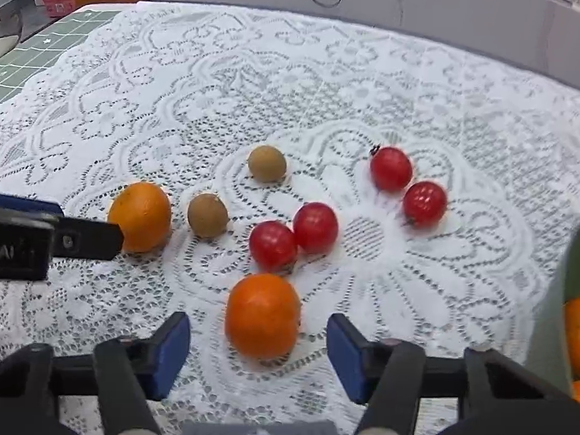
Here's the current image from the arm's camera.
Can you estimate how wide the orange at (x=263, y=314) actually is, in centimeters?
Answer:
3.8 centimeters
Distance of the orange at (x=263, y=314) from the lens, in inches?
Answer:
7.6 inches
